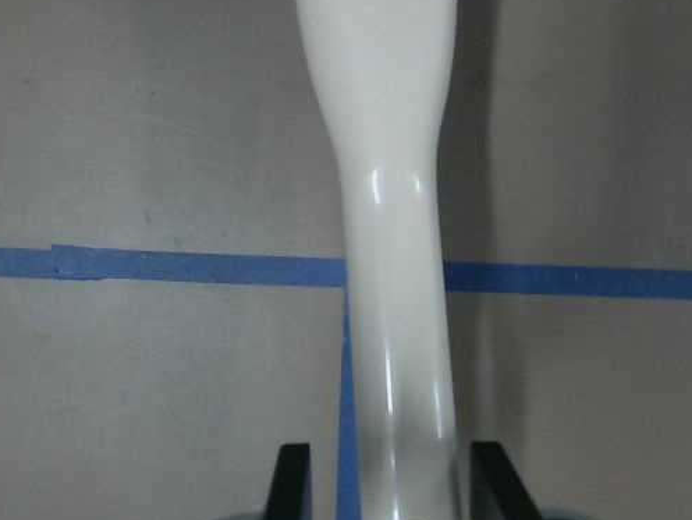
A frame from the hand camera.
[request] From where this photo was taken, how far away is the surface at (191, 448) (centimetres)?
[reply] 22.7 centimetres
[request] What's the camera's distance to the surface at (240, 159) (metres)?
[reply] 0.207 metres
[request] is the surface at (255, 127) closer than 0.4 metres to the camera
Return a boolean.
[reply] True
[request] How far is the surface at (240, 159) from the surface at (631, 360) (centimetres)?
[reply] 14.7 centimetres
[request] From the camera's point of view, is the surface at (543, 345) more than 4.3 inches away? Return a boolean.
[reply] True
